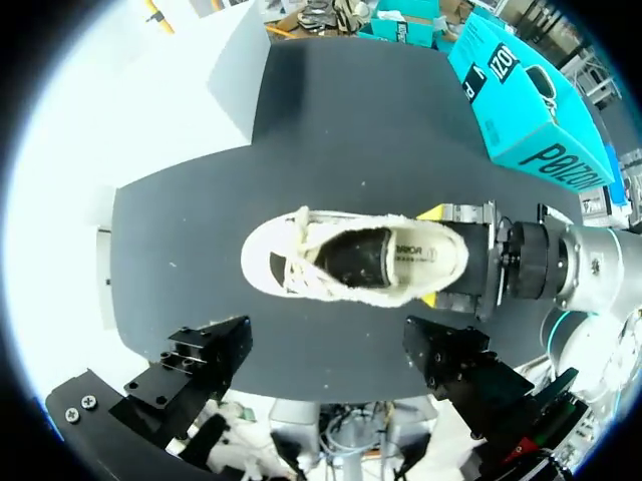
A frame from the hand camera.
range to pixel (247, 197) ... 27.8 centimeters
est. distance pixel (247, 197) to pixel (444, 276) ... 27.6 centimeters
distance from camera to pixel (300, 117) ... 27.9 centimeters
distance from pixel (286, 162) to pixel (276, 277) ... 16.3 centimeters
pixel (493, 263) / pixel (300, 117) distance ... 32.4 centimeters
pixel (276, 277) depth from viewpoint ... 20.9 centimeters
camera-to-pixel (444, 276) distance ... 22.0 centimeters
